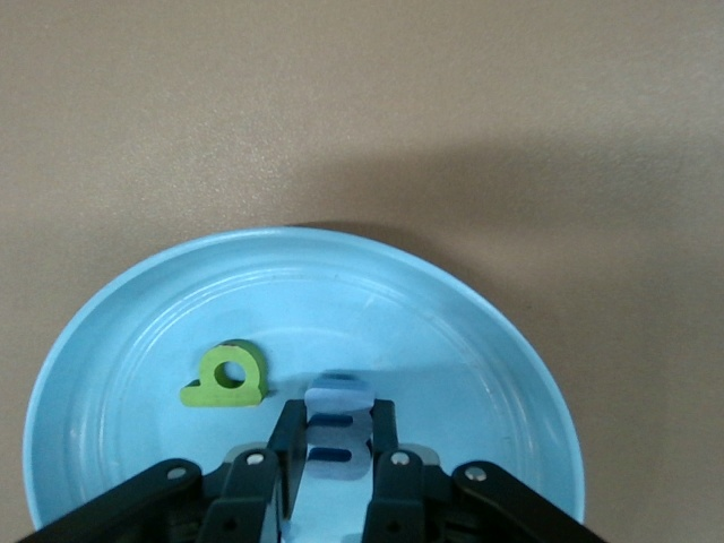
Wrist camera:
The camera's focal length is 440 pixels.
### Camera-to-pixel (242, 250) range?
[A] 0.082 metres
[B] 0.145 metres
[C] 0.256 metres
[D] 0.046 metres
B

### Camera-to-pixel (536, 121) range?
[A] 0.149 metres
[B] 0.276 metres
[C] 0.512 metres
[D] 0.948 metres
A

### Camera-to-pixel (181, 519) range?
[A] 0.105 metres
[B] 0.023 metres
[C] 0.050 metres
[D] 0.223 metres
A

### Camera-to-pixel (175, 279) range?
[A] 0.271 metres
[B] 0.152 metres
B

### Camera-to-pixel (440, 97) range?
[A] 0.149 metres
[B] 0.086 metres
A

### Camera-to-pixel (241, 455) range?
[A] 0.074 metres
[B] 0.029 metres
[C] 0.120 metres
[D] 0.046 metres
C

